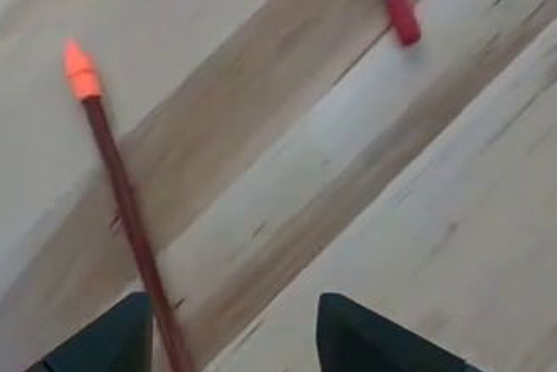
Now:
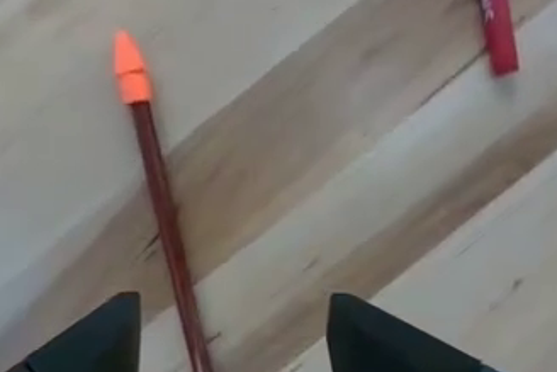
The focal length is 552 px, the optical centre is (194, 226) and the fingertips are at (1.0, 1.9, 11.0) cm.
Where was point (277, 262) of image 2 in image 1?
[229, 228]
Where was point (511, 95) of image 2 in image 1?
[419, 62]
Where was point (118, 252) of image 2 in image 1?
[83, 234]
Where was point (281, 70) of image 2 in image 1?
[213, 59]
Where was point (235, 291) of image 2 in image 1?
[193, 258]
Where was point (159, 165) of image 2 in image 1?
[113, 151]
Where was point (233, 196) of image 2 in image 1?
[182, 173]
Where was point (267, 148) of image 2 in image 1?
[208, 128]
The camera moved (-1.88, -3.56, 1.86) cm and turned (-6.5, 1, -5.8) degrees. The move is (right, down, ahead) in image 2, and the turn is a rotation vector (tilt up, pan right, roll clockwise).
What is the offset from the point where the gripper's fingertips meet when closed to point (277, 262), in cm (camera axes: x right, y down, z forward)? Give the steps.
Same point in image 1: (229, 228)
Lens distortion: small
Corrected for the turn = (229, 228) rotated by (6.5, -1, 5.8) degrees = (222, 168)
Shift in y = 168 − 262 = -94 px
Pixels from centre = 168 − 226 = -58 px
Depth = (focal length × move down − pixels from centre × move ahead) / shift = (552 × (-3.56) − (-58) × 1.86) / (-94) = (-1965.12 − (-107.88)) / (-94) = -1857.24 / (-94) = 19.8 cm
Right of the camera = (x − centre x) × depth / focal length = (277 − 194) × 19.8 / 552 = 3.0 cm
Down from the camera = (y − centre y) × depth / focal length = (262 − 226) × 19.8 / 552 = 1.3 cm
Offset = (right, down, depth) − fingertips = (3.0, 1.3, 19.8) − (1.0, 1.9, 11.0) = (2.0, -0.6, 8.8) cm
Would the fingertips close on that exact spot? no
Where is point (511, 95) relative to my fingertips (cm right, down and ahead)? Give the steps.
Same point in image 1: (419, 62)
Lens distortion: small
Corrected for the turn = (419, 62) rotated by (6.5, -1, 5.8) degrees = (435, 17)
Shift in y = 17 − 95 = -78 px
Pixels from centre = 17 − 226 = -209 px
Depth = (focal length × move down − pixels from centre × move ahead) / shift = (552 × (-3.56) − (-209) × 1.86) / (-78) = (-1965.12 − (-388.74)) / (-78) = -1576.38 / (-78) = 20.2 cm
Right of the camera = (x − centre x) × depth / focal length = (511 − 194) × 20.2 / 552 = 11.6 cm
Down from the camera = (y − centre y) × depth / focal length = (95 − 226) × 20.2 / 552 = -4.8 cm
Offset = (right, down, depth) − fingertips = (11.6, -4.8, 20.2) − (1.0, 1.9, 11.0) = (10.6, -6.7, 9.2) cm
Would the fingertips close on that exact spot? no
